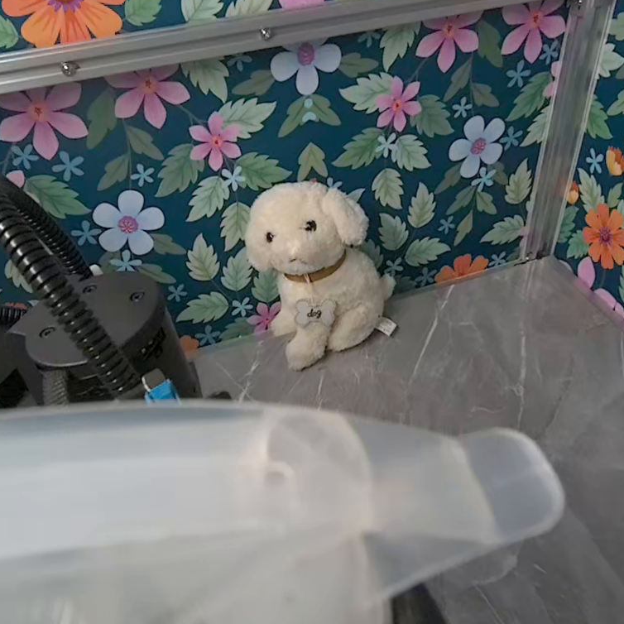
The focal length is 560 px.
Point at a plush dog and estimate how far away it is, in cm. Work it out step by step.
Pixel: (308, 222)
Edges: (280, 185), (350, 347)
Size in the image = sqrt((350 - 280)^2 + (347 - 185)^2) = 176 px
Physical size ≈ 22.3 cm
Depth = focal length * physical size / size in the image = 560 * 22.3 / 176 = 71.0 cm
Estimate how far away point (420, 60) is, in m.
0.70
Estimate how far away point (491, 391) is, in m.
0.71
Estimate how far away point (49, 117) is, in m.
0.62
